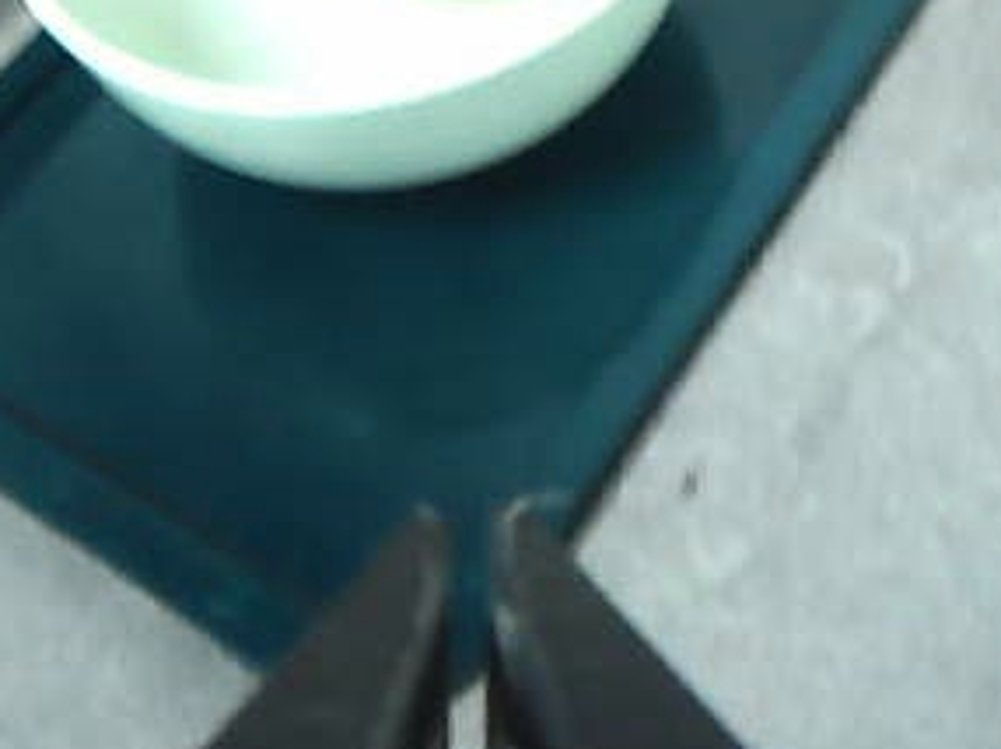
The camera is 0.26 meters above the work surface.
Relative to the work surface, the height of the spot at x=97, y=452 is 0.00 meters.
